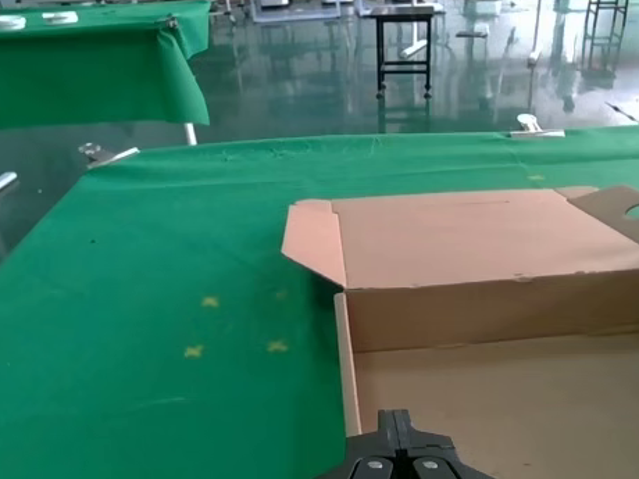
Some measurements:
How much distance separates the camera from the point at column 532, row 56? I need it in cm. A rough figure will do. About 335 cm.
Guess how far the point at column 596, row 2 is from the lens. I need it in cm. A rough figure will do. About 411 cm.
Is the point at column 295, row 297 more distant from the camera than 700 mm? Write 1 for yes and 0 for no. 0
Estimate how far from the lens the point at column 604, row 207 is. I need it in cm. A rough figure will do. About 43 cm.
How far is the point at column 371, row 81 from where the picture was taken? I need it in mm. About 3156 mm.
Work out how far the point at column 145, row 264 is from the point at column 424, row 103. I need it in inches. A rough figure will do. About 95 in.
